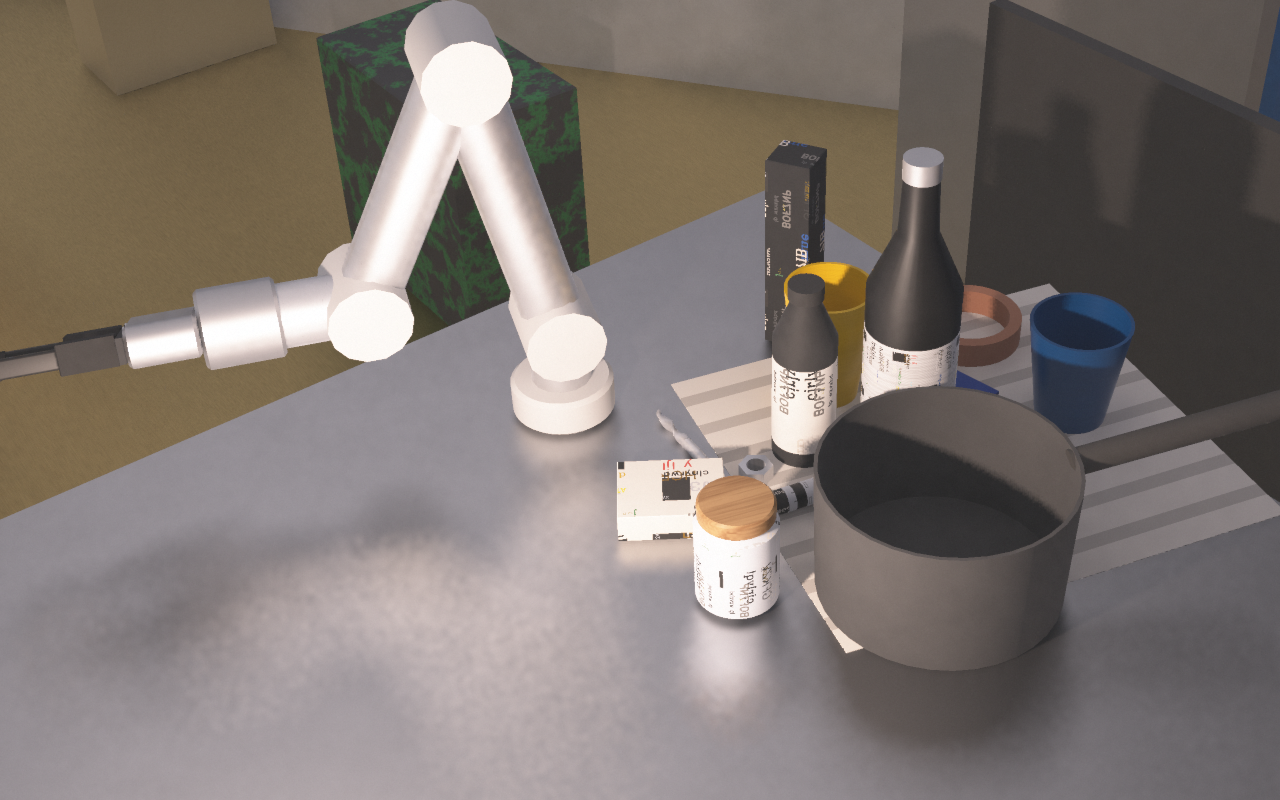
Operator: So how long's the jar (meters)? Tell me briefly.
Robot: I'd put the jar at 0.11 meters.
Operator: Could you tell me the width of the jar (meters)? Tell me briefly.
Robot: Something like 0.06 meters.
Operator: Determine whether the jar or the box near x=792, y=219 is closer to the camera. Tell me briefly.
Robot: The nearer one is the jar.
